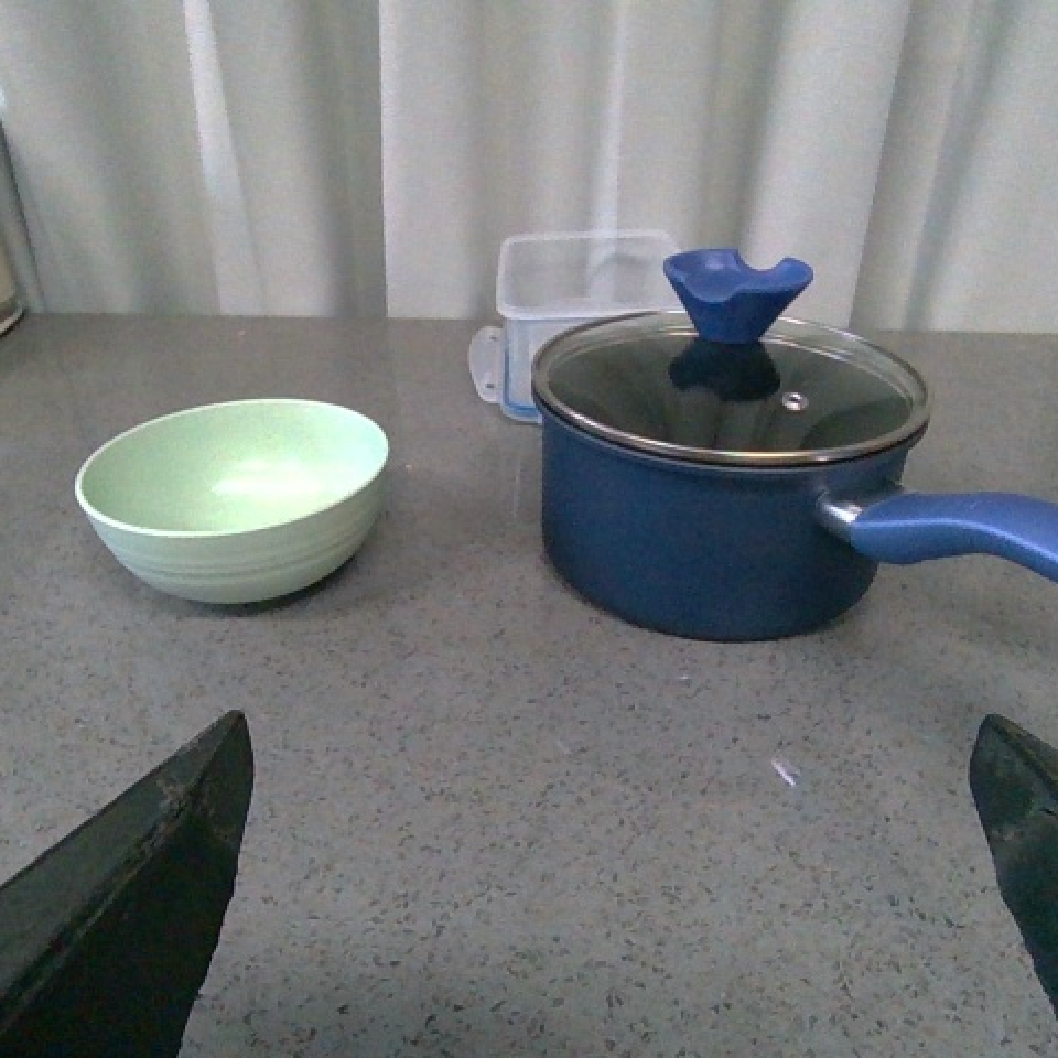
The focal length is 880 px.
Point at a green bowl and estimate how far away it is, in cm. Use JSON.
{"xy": [239, 501], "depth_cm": 43.8}
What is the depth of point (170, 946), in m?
0.081
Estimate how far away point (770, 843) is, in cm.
27.4
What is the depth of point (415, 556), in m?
0.418
